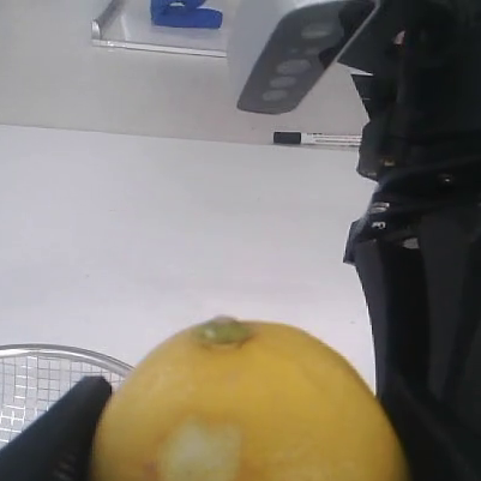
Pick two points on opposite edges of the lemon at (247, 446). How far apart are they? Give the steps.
True span: about 4.8 cm
Edges: (94, 446), (398, 446)
Span in the image = 398 - 94 = 304 px
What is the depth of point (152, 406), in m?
0.09
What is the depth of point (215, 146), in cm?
72.0
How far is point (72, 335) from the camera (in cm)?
44.7
